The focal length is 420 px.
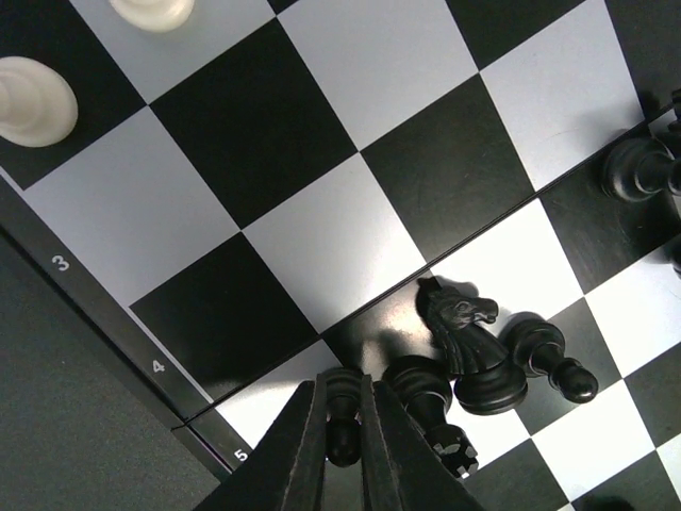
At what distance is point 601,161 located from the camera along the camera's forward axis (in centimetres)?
10.1

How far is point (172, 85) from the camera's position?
0.084 m

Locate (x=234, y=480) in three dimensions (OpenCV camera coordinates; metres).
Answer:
(-0.014, 0.029, 0.054)

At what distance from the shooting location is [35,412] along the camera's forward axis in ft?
0.376

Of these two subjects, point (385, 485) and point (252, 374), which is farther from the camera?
point (252, 374)

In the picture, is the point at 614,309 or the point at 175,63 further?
the point at 614,309

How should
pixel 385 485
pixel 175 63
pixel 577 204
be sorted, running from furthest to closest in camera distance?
pixel 577 204, pixel 175 63, pixel 385 485

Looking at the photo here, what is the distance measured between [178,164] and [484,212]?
0.070 m

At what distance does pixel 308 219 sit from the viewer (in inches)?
3.74

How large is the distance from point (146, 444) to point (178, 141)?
90 mm

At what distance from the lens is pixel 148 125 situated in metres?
0.085

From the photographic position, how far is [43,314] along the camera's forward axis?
0.108m

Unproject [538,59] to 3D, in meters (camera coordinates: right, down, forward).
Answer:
(0.044, -0.044, 0.092)

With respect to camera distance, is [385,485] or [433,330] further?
[433,330]

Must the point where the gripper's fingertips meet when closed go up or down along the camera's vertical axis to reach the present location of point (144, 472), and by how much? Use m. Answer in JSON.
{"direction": "down", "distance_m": 0.031}

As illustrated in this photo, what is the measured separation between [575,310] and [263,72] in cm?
9.8

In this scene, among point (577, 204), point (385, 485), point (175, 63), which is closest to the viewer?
point (385, 485)

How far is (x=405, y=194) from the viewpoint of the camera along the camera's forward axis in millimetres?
96

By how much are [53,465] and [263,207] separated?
101 millimetres

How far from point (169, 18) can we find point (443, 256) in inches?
2.99

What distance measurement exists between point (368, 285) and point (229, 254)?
0.110 ft

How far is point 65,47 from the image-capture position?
0.260ft

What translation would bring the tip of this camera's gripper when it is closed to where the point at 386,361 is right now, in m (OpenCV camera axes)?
(0.011, -0.006, 0.012)

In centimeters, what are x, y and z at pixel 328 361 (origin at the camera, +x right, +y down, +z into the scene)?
(-0.4, 2.6, 10.6)

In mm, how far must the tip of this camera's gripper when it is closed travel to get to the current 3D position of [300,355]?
16

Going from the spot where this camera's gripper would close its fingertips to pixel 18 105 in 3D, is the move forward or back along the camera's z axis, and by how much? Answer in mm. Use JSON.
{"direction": "back", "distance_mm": 23}

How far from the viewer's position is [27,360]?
0.110 meters
